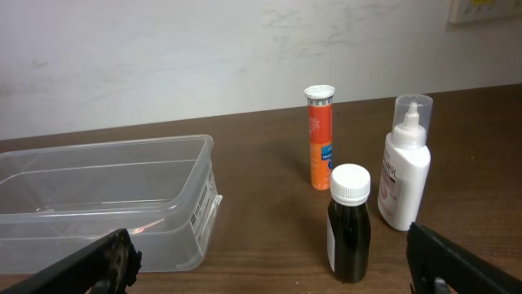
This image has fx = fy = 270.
Q1. To move the white cap @ (351, 180) toward the middle of the image, do I slide it right or left?
A. left
B. right
A1. A.

Q2. If the arm must stay on the far side of the orange tube @ (318, 93) from the white bottle @ (406, 159), which side of the orange tube @ (318, 93) should it be on, right or left?
A. left
B. right
A2. A.

Q3. If the white bottle @ (406, 159) should be pushed away from the orange tube @ (318, 93), do the fingers go on its left or right side in the camera image?
A. left
B. right
A3. A.

Q4. The white cap @ (351, 180) would linger in the frame longest under a pan in which direction, left or right?
A. left
B. right
A4. B.

